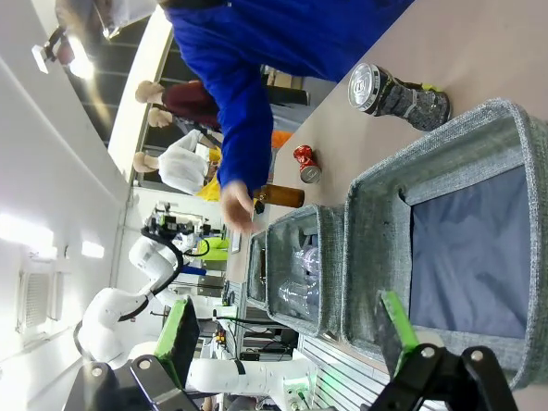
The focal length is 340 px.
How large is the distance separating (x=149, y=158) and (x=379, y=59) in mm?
2388

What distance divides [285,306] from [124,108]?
508.1 cm

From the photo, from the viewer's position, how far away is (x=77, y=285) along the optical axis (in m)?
3.340

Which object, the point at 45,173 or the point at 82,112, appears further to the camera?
the point at 82,112

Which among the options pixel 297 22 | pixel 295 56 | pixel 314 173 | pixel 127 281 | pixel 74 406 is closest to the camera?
pixel 74 406

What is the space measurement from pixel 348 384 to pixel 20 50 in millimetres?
2764

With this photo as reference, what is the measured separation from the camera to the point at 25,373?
1981 mm

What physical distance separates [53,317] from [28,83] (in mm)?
2134

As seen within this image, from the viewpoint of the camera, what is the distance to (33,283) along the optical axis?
231.4cm

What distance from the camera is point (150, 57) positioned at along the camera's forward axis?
4.828 meters

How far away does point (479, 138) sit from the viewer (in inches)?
10.61

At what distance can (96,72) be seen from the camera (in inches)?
166.91

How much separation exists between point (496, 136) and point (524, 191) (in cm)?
5.7

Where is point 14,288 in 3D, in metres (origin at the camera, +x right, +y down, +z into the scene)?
(-2.005, 0.622, 1.993)

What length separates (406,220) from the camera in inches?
16.98

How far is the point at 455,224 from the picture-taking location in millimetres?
345

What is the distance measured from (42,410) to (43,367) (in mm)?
430

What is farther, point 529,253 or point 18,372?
point 18,372

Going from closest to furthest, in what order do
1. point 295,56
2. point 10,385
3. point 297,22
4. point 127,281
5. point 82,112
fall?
1. point 297,22
2. point 295,56
3. point 10,385
4. point 82,112
5. point 127,281

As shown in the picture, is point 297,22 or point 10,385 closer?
point 297,22

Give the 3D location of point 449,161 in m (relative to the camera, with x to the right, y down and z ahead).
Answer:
(0.193, -0.049, 0.335)

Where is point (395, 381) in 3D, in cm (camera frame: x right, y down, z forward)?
(3.7, 5.4, 8.8)

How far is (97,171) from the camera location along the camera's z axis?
386.8 centimetres
